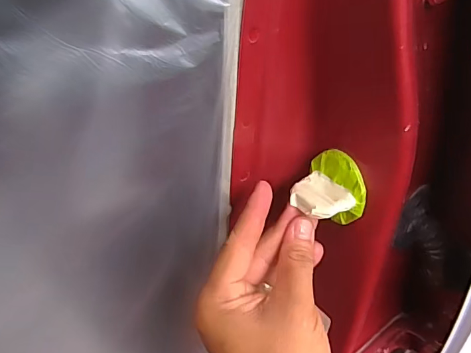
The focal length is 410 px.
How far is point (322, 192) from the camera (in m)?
0.284
